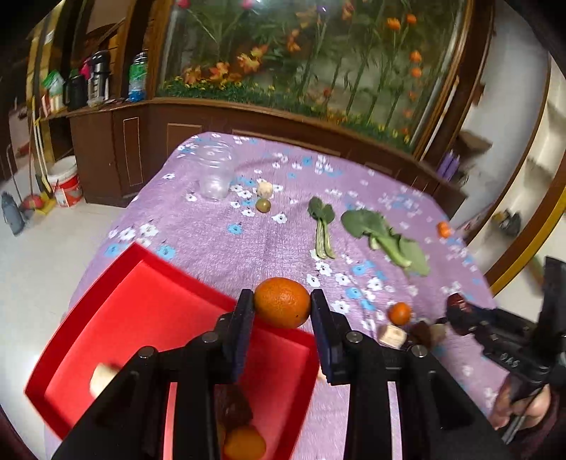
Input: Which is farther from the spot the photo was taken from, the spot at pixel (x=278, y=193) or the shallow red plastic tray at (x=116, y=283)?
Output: spot at pixel (x=278, y=193)
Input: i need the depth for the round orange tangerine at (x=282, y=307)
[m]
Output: 0.107
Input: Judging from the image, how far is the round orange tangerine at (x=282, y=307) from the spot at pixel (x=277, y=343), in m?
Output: 0.134
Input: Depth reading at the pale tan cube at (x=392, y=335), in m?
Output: 0.227
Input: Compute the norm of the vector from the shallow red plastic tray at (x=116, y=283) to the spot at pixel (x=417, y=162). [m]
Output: 1.708
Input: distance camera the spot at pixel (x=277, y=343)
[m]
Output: 0.216
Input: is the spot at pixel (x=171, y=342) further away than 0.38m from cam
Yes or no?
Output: no
